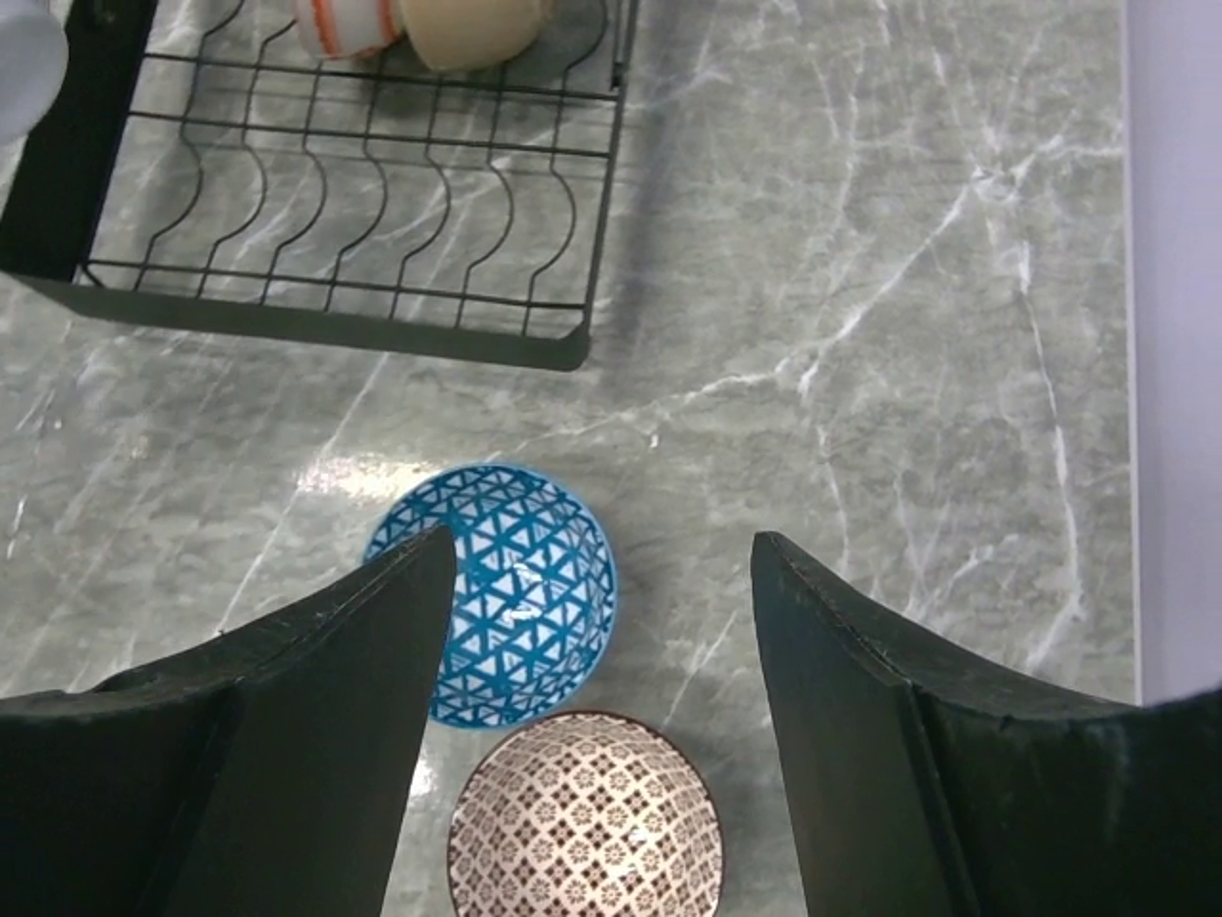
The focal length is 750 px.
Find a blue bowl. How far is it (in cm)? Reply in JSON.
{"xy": [531, 621], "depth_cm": 37.9}
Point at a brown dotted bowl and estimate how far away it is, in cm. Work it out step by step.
Pixel: (587, 816)
Edges: (455, 814), (715, 814)
Apparent span = 715 − 455 = 260 px
True span ≈ 11.0 cm
Depth = focal length × true span ÷ apparent span = 750 × 11.0 ÷ 260 = 31.7 cm
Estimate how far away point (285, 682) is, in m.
0.078
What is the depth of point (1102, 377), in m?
0.415
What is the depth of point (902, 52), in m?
0.454
